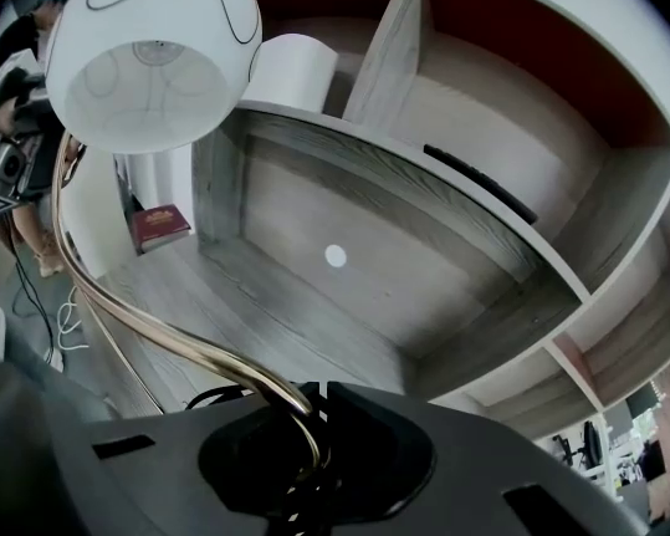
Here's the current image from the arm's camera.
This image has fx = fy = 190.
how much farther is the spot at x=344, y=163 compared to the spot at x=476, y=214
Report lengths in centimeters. About 7.1cm.
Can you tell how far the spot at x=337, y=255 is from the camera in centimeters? About 39.7cm.
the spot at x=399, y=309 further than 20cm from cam Yes.
